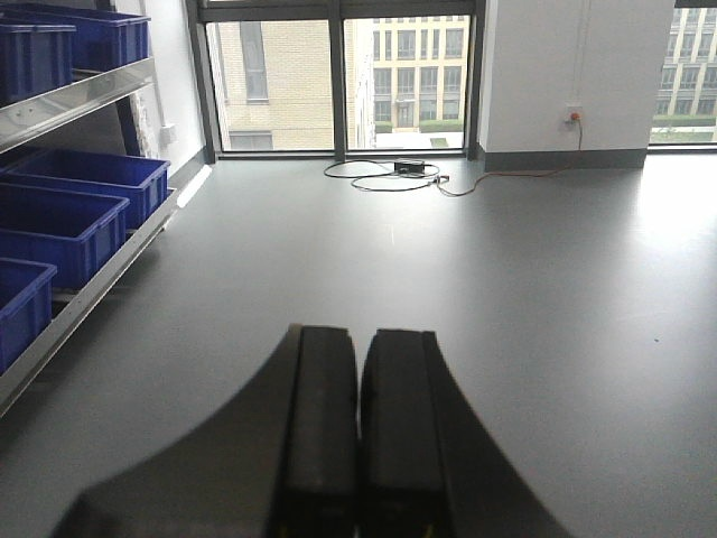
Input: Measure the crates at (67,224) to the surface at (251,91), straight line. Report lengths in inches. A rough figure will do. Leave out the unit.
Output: 72
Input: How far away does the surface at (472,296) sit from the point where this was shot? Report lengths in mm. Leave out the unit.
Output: 1893
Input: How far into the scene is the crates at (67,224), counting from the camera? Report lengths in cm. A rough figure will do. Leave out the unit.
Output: 181
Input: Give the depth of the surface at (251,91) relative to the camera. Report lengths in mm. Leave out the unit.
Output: 3394
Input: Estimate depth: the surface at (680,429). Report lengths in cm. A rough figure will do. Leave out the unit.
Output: 131
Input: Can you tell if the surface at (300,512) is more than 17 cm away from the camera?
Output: No
